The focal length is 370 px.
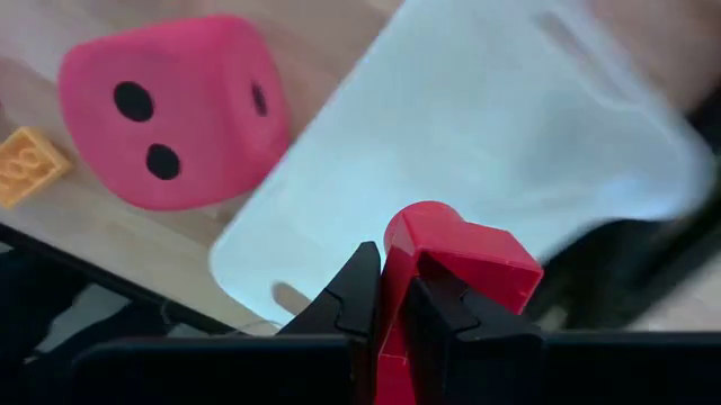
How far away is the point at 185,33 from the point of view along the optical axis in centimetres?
15.0

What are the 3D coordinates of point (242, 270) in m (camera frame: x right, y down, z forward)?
(-0.062, 0.037, 0.194)

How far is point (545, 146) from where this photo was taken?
0.560 ft

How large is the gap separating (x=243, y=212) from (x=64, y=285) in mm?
250

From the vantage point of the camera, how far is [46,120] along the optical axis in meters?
0.249

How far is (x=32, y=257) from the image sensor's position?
1.000 ft

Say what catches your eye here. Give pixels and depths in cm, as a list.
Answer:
- red brick [452, 261]: 8.6 cm
- white tray [473, 146]: 17.6 cm

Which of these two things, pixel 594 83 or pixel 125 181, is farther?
pixel 125 181

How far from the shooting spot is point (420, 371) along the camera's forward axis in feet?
0.260

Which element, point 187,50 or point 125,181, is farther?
point 125,181

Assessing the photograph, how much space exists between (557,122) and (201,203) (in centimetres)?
16.9

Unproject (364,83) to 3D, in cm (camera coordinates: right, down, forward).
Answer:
(0.2, -4.8, 14.9)

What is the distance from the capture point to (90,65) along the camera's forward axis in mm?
150

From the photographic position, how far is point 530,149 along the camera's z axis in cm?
17.4

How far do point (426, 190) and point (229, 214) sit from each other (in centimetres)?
15.4

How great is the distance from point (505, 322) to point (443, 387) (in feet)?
0.054

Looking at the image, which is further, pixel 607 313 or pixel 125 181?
pixel 607 313

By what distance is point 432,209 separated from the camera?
11.0 centimetres
